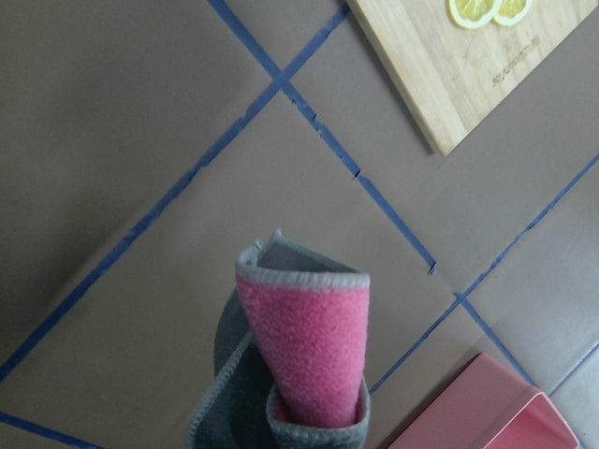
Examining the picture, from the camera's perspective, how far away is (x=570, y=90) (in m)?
0.524

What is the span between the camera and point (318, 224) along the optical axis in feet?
1.491

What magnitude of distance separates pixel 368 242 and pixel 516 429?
54.4cm

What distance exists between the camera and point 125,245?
0.382 m

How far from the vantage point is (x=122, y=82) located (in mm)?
331

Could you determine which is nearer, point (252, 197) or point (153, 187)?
point (153, 187)

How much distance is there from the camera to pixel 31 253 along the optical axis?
0.353 m

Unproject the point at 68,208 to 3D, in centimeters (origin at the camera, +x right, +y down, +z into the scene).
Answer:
(-18.6, -1.5, 35.1)

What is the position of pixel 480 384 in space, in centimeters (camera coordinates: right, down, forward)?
(26.1, 22.9, 62.9)

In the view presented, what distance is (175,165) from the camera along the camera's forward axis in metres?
0.372

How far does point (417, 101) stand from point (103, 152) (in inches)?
11.42

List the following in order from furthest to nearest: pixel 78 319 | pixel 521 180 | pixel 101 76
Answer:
1. pixel 521 180
2. pixel 78 319
3. pixel 101 76

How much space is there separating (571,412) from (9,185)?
104.6 centimetres

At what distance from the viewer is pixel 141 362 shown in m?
0.434

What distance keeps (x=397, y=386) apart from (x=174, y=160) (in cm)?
44.7

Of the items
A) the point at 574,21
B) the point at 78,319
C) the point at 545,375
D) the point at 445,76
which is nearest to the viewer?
the point at 78,319

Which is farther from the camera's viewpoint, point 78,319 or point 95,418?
point 95,418

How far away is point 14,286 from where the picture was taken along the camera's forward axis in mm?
357

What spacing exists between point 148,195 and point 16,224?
0.331 feet

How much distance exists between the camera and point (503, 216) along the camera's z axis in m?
0.565

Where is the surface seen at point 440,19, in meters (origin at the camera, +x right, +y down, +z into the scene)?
(0.129, -0.192, 0.401)

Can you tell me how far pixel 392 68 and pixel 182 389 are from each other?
391mm

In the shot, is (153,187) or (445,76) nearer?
(153,187)
